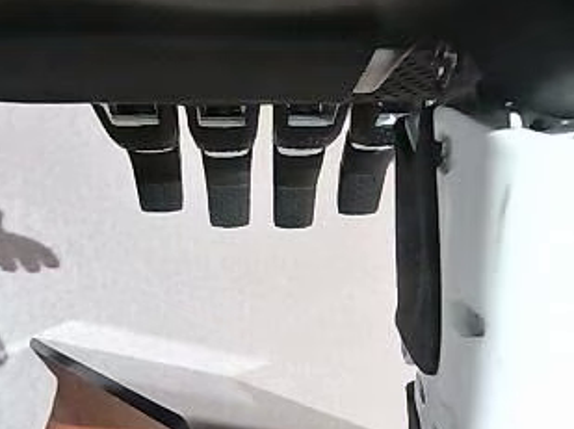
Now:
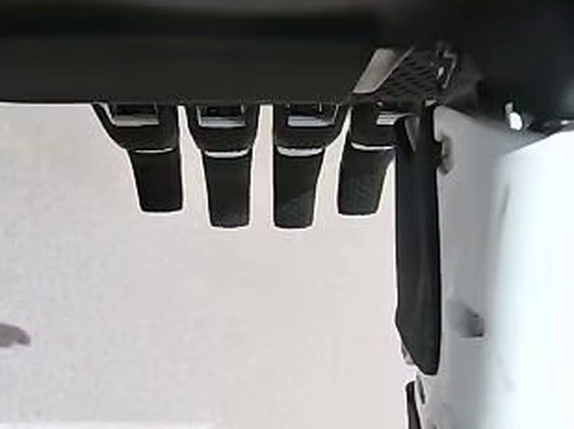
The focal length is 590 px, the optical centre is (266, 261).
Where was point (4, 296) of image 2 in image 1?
[92, 200]
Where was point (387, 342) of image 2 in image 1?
hidden
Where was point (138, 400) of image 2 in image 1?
[201, 324]
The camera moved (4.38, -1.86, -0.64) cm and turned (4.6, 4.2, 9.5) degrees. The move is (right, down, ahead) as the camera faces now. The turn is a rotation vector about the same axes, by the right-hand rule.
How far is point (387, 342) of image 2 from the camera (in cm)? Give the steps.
Match in image 1: hidden, so can't triangulate
Depth by eye: about 111.6 cm
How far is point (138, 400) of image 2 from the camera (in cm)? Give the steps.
Match in image 1: (201, 324)
Lens distortion: small
Without the rotation = (201, 324) rotated by (-4.6, -4.2, -9.5) degrees = (171, 387)
Parallax in x = 171 - 138 = 33 px
Pixels from centre = 171 - 266 = -95 px
Depth = (focal length * move right - pixels from centre * move ahead) / parallax = (590 * 4.38 - (-95) * (-0.64)) / 33 = (2584.2 - 60.8) / 33 = 2523.4 / 33 = 76.5 cm
